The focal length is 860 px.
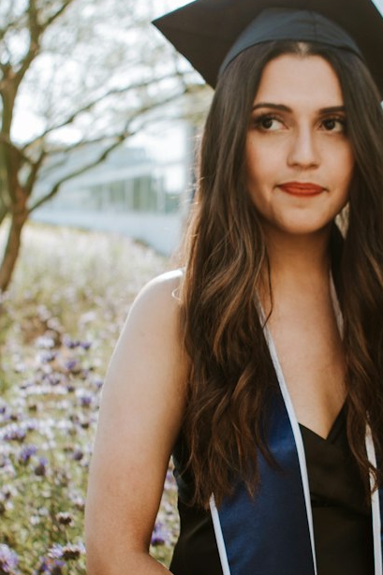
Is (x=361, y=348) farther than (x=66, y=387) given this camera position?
No

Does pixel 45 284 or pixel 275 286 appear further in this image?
pixel 45 284

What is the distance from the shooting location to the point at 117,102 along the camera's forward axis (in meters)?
9.11

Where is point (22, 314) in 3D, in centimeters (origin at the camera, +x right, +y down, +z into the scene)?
(-168, 29, 893)

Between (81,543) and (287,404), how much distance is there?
161 cm

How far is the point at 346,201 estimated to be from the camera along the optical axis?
1.73m

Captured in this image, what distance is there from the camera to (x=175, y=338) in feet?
4.95

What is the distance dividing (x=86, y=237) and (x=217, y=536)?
22.0m

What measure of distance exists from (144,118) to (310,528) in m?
8.08

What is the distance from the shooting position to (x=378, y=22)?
5.89ft

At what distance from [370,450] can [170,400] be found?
38cm

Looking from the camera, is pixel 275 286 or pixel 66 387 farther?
pixel 66 387

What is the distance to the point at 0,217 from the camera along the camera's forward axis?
30.7ft

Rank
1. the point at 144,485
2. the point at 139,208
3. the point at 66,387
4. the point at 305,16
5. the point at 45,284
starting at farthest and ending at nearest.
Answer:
1. the point at 139,208
2. the point at 45,284
3. the point at 66,387
4. the point at 305,16
5. the point at 144,485

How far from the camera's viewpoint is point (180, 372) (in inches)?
59.0

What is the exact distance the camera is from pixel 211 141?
1679 mm

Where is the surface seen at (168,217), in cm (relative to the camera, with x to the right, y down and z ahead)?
(-76, -242, 3122)

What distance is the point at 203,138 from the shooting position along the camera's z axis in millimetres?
1717

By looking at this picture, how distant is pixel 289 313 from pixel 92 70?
7.72 meters

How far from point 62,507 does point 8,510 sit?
1.07 feet

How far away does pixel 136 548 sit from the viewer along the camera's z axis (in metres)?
1.40

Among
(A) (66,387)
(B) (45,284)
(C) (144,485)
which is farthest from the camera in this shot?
(B) (45,284)

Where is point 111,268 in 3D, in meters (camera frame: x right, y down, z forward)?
(-1.19, -0.27, 13.58)
